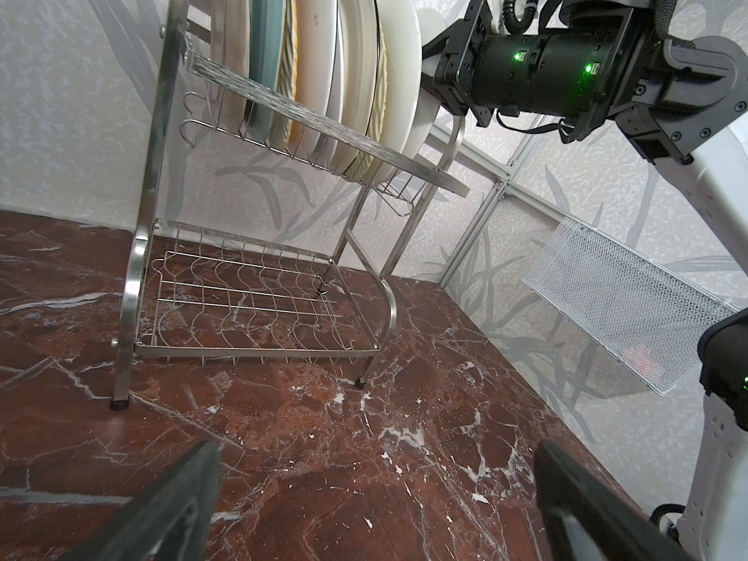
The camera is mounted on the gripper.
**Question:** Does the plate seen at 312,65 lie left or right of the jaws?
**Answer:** Left

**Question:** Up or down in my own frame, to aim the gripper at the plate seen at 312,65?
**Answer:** Up

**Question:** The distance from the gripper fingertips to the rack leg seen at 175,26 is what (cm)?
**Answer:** ~30.8 cm

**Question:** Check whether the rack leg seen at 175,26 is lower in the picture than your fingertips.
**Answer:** No

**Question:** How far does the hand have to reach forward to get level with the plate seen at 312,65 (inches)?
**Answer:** ~9.7 in

